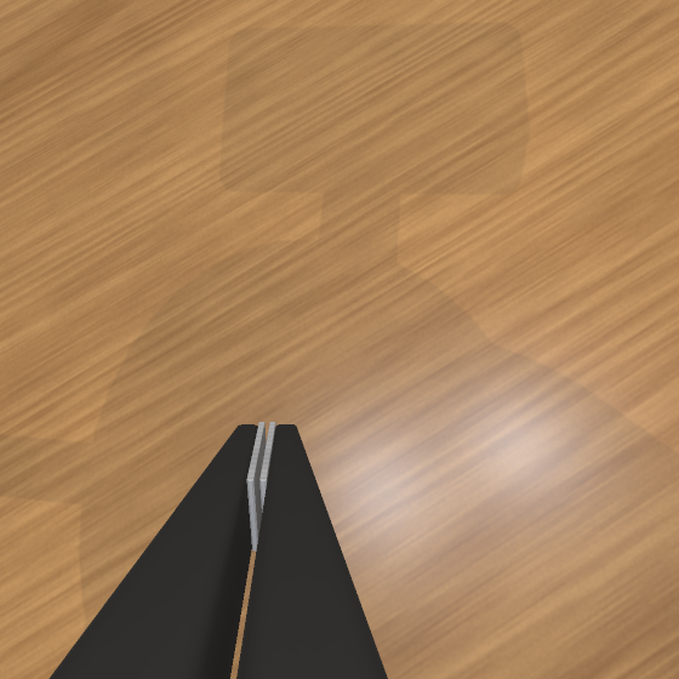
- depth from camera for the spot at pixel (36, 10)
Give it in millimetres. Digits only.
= 138
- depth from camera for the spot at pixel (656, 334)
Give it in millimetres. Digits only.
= 94
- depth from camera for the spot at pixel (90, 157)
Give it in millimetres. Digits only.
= 121
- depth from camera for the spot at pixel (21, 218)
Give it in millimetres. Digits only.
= 118
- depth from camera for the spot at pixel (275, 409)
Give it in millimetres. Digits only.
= 98
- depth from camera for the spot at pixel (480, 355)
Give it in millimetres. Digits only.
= 96
